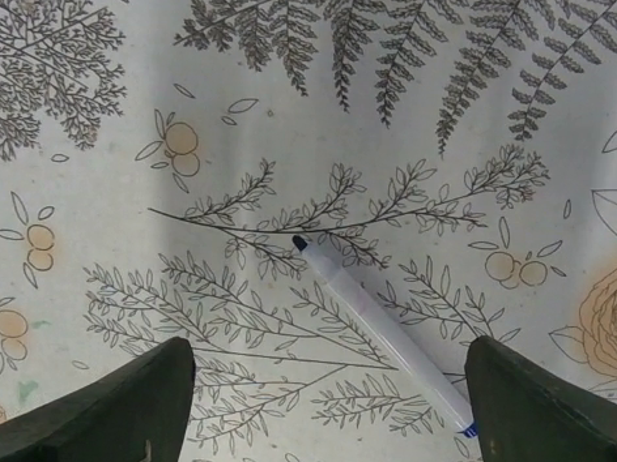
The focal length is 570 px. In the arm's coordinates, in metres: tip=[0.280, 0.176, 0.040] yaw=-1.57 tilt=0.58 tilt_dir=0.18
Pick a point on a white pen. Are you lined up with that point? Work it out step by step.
White pen: pixel (382, 333)
Where the gripper would land: (340, 309)
Error right in the image ≈ 0.013 m
Error up in the image ≈ -0.008 m
Image right, in the arm's axes = (cos(yaw), sin(yaw)) = (cos(-1.57), sin(-1.57)) = (0.001, -1.000)
Image up, in the arm's axes = (-sin(yaw), cos(yaw)) = (1.000, 0.001)
Move = error right × image right + error up × image up = 0.013 × (0.001, -1.000) + (-0.008) × (1.000, 0.001) = (-0.008, -0.013) m
New position = tip + move = (0.280, 0.176) + (-0.008, -0.013) = (0.272, 0.163) m
Length of the move = √((-0.008)² + (-0.013)²) = 0.015 m
Lined up (within 0.02 m)? 0.015 < 0.02, so yes
